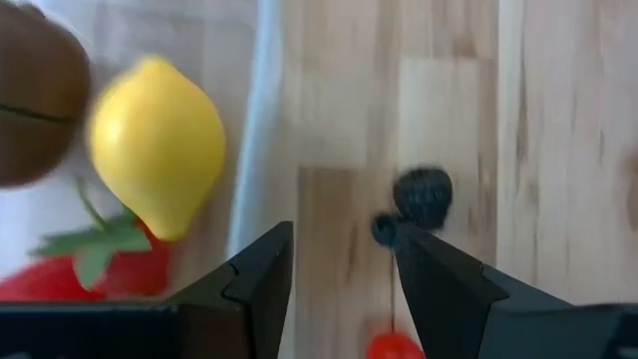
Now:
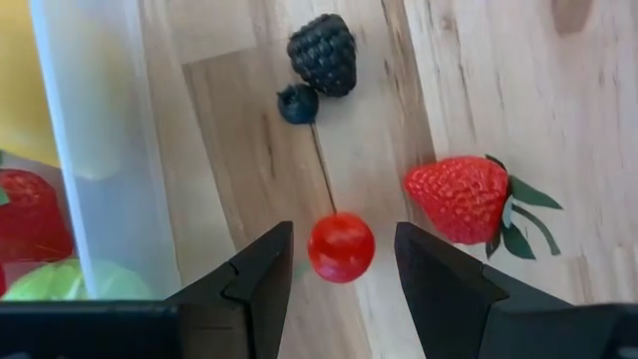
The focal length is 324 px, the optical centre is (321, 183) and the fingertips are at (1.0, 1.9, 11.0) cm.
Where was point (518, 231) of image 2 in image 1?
out of view
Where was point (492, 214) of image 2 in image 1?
out of view
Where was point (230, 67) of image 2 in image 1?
[339, 180]
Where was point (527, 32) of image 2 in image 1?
[602, 219]
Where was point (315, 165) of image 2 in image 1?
[386, 283]
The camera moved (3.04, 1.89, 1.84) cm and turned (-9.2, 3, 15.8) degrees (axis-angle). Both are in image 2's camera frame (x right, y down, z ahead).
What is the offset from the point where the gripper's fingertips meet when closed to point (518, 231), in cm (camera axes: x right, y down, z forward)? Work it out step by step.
In image 1: out of view, so can't triangulate
Depth by eye ≈ 10.1 cm
Right of the camera = (x - centre x) * depth / focal length = (518 - 321) * 10.1 / 324 = 6.1 cm
Down from the camera = (y - centre y) * depth / focal length = (231 - 183) * 10.1 / 324 = 1.5 cm
Offset = (right, down, depth) - fingertips = (6.1, 1.5, 10.1) - (1.0, 1.9, 11.0) = (5.1, -0.4, -0.9) cm
Between the fingers? no
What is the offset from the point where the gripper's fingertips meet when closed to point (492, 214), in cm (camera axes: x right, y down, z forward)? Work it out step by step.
In image 1: out of view, so can't triangulate
Depth by eye ≈ 10.3 cm
Right of the camera = (x - centre x) * depth / focal length = (492 - 321) * 10.3 / 324 = 5.4 cm
Down from the camera = (y - centre y) * depth / focal length = (214 - 183) * 10.3 / 324 = 1.0 cm
Offset = (right, down, depth) - fingertips = (5.4, 1.0, 10.3) - (1.0, 1.9, 11.0) = (4.4, -0.9, -0.7) cm
Between the fingers? maybe
